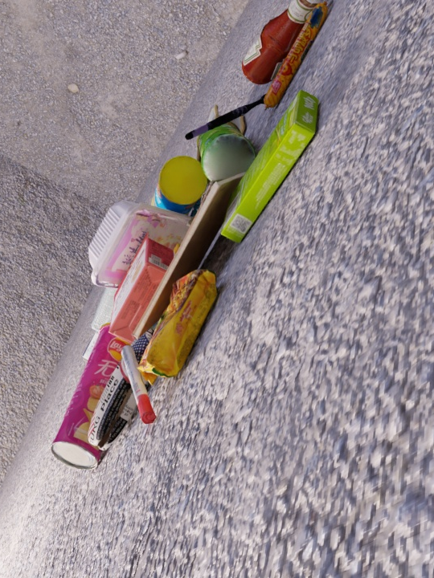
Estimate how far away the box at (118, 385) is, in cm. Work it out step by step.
Edges: (150, 334), (99, 448)
Real size across the line of sight ≈ 15.9 cm
Apparent size = √((150 − 99)² + (448 − 334)²) = 125 px
Focal length ≈ 740 px
Depth = focal length × real size / apparent size = 740 × 15.9 / 125 = 94.1 cm
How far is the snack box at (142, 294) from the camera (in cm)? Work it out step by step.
Edges: (160, 243), (115, 336)
Real size across the line of sight ≈ 14.0 cm
Apparent size = √((160 − 115)² + (336 − 243)²) = 103 px
Depth = focal length × real size / apparent size = 740 × 14.0 / 103 = 100.6 cm
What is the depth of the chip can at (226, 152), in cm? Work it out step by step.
Edges: (201, 165), (254, 145)
Real size across the line of sight ≈ 7.9 cm
Apparent size = √((254 − 201)² + (165 − 145)²) = 57 px
Depth = focal length × real size / apparent size = 740 × 7.9 / 57 = 102.6 cm
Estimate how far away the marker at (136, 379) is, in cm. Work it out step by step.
Edges: (123, 346), (149, 423)
Real size across the line of sight ≈ 9.4 cm
Apparent size = √((149 − 123)² + (423 − 346)²) = 81 px
Depth = focal length × real size / apparent size = 740 × 9.4 / 81 = 85.9 cm
